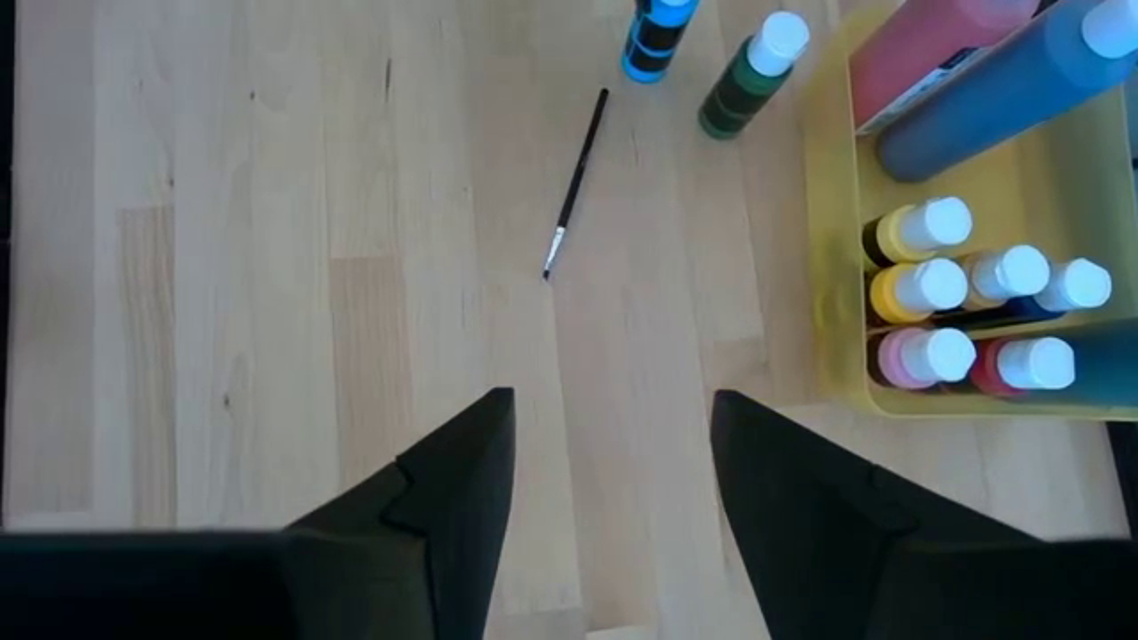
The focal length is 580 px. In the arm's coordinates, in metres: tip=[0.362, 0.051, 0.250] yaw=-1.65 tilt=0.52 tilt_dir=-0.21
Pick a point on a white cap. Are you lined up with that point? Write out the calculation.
White cap: at (779, 41)
Spot straight below the gripper: (551, 412)
Error right in the picture ~ 0.117 m
Error up in the picture ~ 0.197 m
Picture right, in the arm's axes = (cos(yaw), sin(yaw)) = (cos(-1.65), sin(-1.65)) = (-0.079, -0.997)
Picture up, in the arm's axes = (-sin(yaw), cos(yaw)) = (0.997, -0.079)
Move = error right * picture right + error up * picture up = 0.117 * (-0.079, -0.997) + 0.197 * (0.997, -0.079) = (0.187, -0.132) m
Goal = tip + move = (0.362, 0.051) + (0.187, -0.132) = (0.549, -0.081) m
Length of the move = sqrt(0.187**2 + (-0.132)**2) = 0.229 m
Lined up (within 0.02 m)? 0.229 >= 0.02, so no
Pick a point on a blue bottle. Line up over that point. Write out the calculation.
Blue bottle: at (1069, 56)
Spot straight below the gripper: (551, 412)
Error right in the picture ~ 0.245 m
Error up in the picture ~ 0.172 m
Picture right, in the arm's axes = (cos(yaw), sin(yaw)) = (cos(-1.65), sin(-1.65)) = (-0.079, -0.997)
Picture up, in the arm's axes = (-sin(yaw), cos(yaw)) = (0.997, -0.079)
Move = error right * picture right + error up * picture up = 0.245 * (-0.079, -0.997) + 0.172 * (0.997, -0.079) = (0.152, -0.258) m
Goal = tip + move = (0.362, 0.051) + (0.152, -0.258) = (0.514, -0.207) m
Length of the move = sqrt(0.152**2 + (-0.258)**2) = 0.299 m
Lined up already (within 0.02 m)? 0.299 >= 0.02, so no
